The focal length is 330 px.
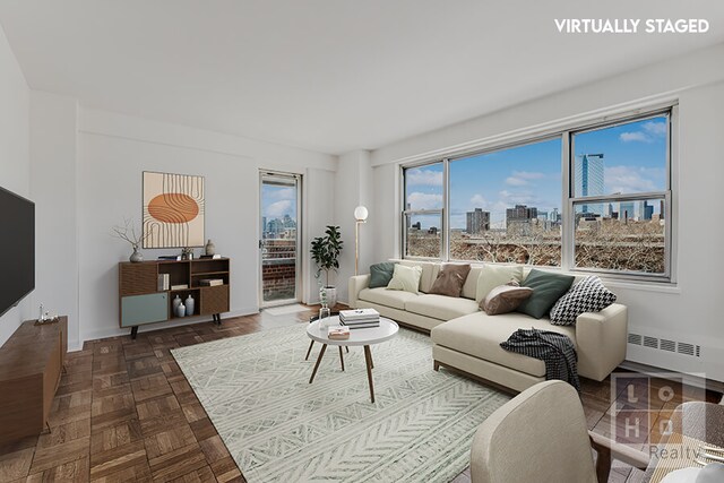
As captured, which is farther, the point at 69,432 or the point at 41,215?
the point at 41,215

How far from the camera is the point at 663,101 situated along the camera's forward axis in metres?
2.95

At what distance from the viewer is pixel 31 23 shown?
7.66 feet

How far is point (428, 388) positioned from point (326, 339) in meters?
0.91

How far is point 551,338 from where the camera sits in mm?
2518

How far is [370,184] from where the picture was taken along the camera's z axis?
19.5 ft

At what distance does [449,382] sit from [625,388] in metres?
1.41

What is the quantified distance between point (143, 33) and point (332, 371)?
305 centimetres

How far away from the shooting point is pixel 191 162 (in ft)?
15.2

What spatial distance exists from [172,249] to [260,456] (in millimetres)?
3414

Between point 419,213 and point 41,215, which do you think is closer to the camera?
point 41,215

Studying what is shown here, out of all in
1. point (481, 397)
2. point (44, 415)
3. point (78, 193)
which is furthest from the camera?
point (78, 193)

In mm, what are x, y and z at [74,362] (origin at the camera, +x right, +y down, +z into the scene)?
(-2809, 1181, 3266)

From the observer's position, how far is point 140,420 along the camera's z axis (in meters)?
2.27

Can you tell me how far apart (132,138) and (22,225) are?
2112mm

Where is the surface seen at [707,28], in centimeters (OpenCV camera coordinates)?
(245, -151, 237)

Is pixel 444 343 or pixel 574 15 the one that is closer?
pixel 574 15

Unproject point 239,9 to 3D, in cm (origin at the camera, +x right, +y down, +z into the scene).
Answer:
(-80, -151, 218)

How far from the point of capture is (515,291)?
3.28 metres

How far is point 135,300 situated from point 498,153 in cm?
484

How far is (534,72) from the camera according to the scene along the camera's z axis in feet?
9.90

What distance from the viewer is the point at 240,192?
5.07 m

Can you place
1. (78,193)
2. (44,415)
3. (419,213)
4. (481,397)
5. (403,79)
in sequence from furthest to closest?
(419,213) > (78,193) > (403,79) > (481,397) > (44,415)
